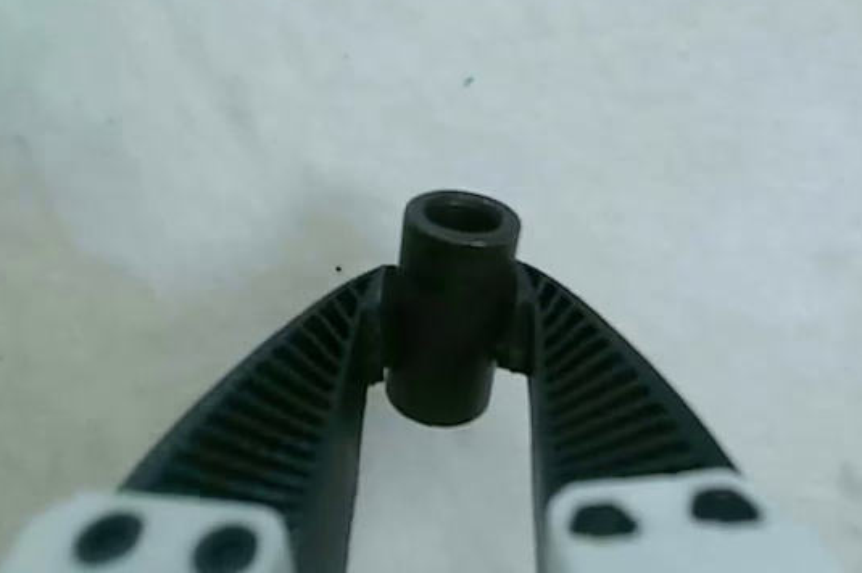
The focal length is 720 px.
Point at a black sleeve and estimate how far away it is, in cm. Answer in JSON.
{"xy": [453, 261], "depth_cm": 11.2}
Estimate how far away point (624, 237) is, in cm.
16.2
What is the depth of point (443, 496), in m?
0.162
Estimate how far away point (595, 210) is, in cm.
16.2
